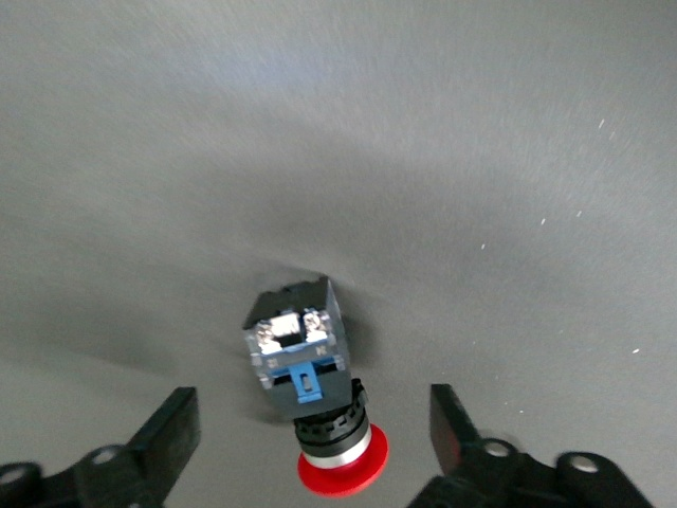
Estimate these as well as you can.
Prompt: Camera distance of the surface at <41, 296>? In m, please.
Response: Looks like 0.167 m.

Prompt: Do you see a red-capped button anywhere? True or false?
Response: True.

